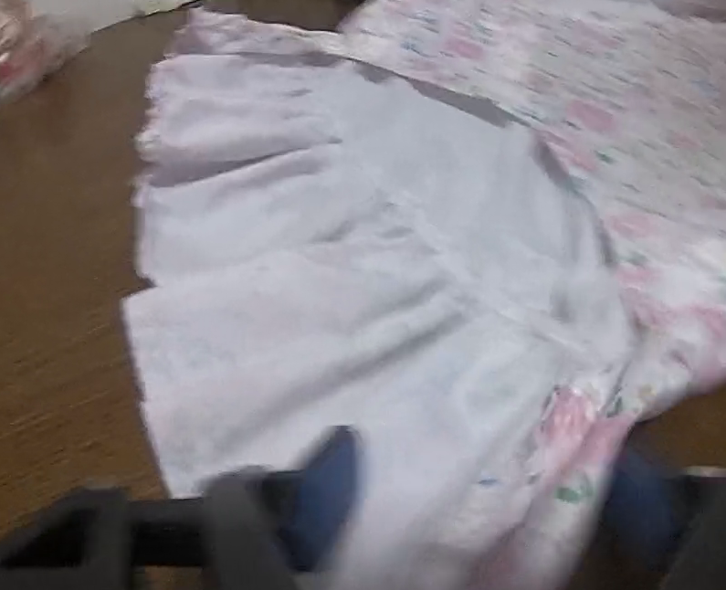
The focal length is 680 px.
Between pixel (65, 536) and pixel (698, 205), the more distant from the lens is pixel (698, 205).
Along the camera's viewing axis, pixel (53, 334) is 9.8 in out.
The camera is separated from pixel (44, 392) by 8.8 in.
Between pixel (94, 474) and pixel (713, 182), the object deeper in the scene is pixel (713, 182).
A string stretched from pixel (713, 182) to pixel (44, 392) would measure 10.3 in.
